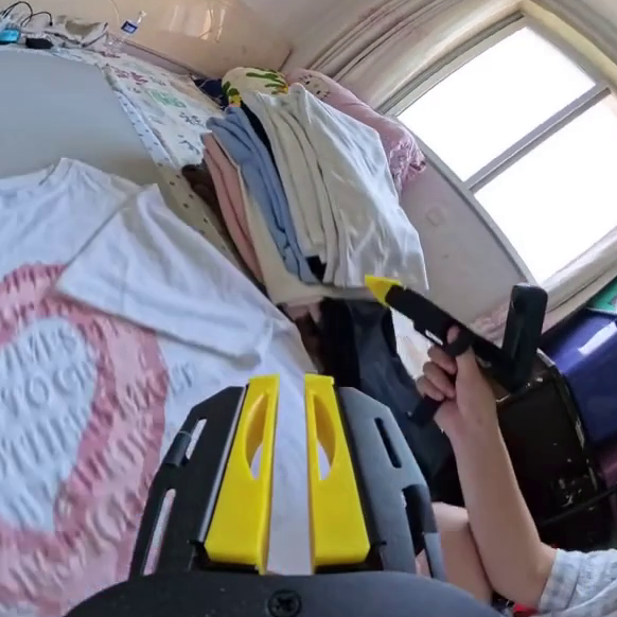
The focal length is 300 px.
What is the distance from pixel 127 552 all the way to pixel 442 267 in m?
1.82

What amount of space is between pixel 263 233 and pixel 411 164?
1.38 meters

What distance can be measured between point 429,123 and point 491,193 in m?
0.66

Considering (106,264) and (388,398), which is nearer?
(106,264)

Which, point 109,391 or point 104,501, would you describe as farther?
point 109,391

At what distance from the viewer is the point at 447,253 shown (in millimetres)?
1645

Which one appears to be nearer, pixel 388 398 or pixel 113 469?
pixel 113 469

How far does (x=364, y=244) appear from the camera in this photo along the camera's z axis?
480 mm

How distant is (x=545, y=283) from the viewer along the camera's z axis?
1.30 metres

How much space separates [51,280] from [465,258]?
182.0 centimetres

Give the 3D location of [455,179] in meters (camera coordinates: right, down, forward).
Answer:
(0.894, -0.824, 1.666)

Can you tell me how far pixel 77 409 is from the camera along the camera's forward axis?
154 mm

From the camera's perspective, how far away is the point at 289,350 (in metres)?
0.38

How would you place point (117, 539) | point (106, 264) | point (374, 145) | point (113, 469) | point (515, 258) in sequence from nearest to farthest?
point (117, 539) < point (113, 469) < point (106, 264) < point (374, 145) < point (515, 258)

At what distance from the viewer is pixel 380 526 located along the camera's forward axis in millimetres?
57

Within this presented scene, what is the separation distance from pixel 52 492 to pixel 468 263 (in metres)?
1.87

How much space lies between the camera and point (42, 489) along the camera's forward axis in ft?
0.34

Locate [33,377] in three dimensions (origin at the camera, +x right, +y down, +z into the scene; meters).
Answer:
(-0.185, 0.036, 0.144)

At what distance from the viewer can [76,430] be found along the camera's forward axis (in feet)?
0.47

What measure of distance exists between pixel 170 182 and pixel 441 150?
1.97 m

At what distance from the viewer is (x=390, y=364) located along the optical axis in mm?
619

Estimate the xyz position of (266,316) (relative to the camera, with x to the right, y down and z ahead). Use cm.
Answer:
(-5.4, 1.0, 38.5)

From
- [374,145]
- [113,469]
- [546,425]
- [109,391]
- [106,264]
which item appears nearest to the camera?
[113,469]
